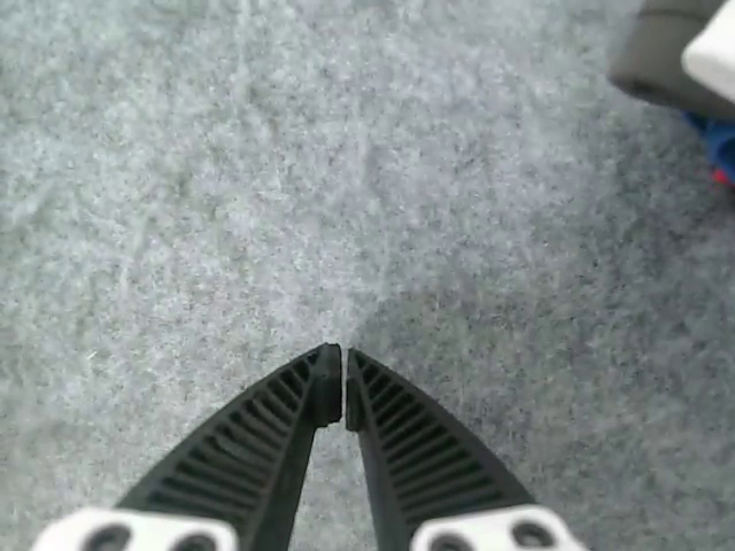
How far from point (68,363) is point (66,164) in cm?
5.9
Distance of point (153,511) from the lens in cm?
7.5
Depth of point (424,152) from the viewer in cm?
14.0
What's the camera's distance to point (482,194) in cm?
13.6
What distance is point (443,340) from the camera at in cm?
13.5
